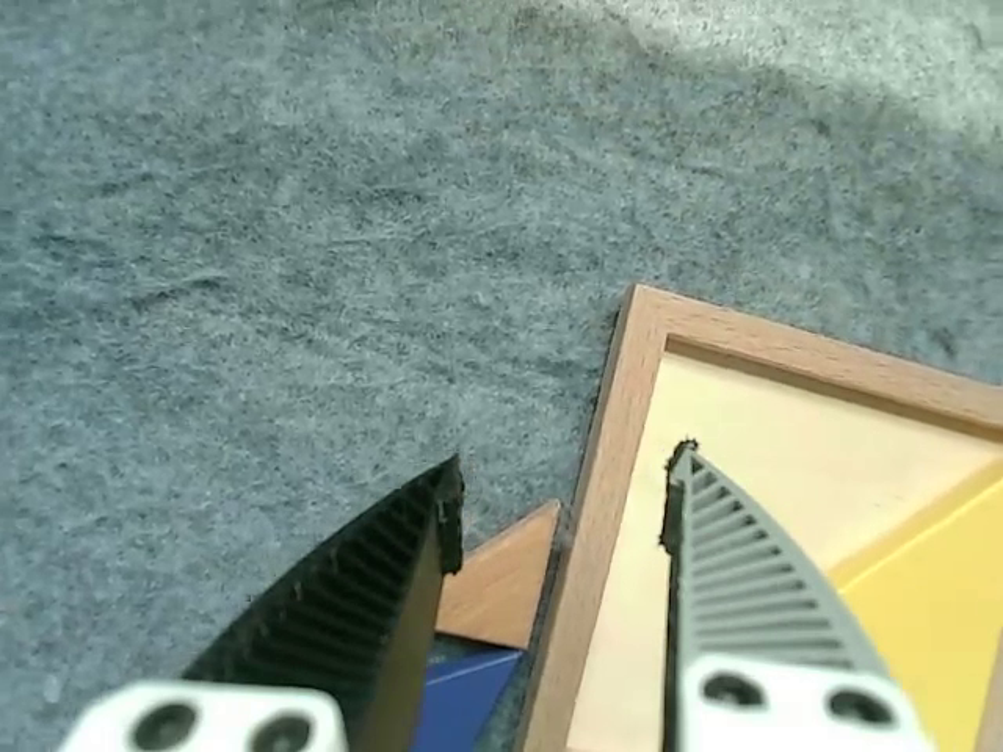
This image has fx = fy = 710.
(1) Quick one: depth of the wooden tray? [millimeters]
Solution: 181 millimeters
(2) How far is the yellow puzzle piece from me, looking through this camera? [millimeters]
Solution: 174 millimeters
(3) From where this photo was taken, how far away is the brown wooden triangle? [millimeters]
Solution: 162 millimeters
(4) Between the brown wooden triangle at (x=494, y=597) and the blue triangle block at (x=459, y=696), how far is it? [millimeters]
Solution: 23 millimeters
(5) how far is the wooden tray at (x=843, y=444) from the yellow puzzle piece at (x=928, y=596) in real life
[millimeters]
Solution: 41 millimeters
